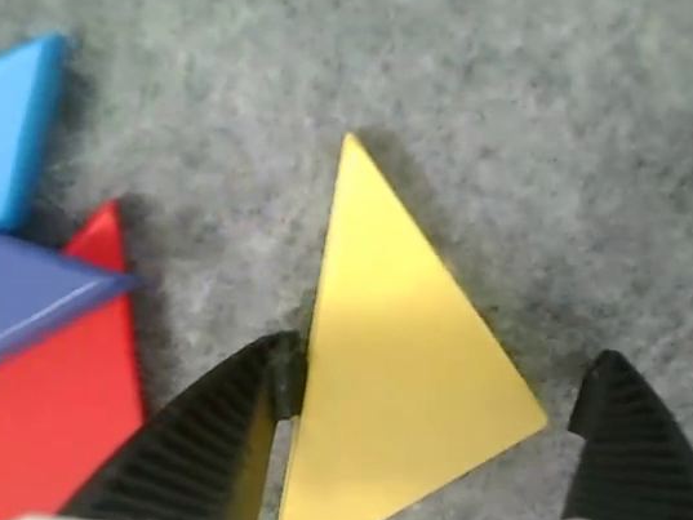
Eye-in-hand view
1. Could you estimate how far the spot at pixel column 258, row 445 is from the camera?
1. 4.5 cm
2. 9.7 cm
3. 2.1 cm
2
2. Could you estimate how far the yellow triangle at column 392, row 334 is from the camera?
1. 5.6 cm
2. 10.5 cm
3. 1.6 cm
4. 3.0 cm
2
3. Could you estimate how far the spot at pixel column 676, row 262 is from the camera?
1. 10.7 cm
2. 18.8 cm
1
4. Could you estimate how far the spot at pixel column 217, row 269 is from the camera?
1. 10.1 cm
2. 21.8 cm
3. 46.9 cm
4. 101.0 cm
1
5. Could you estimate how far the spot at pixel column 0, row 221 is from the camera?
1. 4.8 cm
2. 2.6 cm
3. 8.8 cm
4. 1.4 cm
3
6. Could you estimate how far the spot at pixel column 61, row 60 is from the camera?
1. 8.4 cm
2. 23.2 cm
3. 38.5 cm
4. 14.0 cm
1
